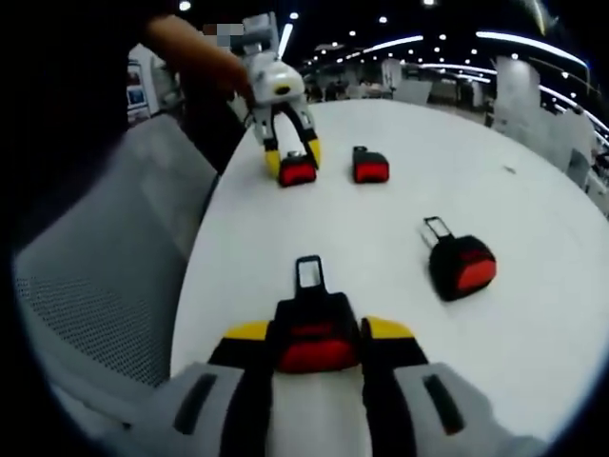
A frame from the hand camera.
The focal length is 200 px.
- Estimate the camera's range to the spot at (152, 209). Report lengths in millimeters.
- 190 mm
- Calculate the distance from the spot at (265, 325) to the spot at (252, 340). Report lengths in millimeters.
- 17 mm
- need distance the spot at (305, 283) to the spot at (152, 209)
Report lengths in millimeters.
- 206 mm
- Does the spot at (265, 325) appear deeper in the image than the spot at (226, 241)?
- no
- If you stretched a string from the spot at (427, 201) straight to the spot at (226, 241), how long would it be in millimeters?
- 245 mm
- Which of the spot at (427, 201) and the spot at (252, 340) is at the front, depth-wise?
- the spot at (252, 340)
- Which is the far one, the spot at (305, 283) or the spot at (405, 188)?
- the spot at (405, 188)
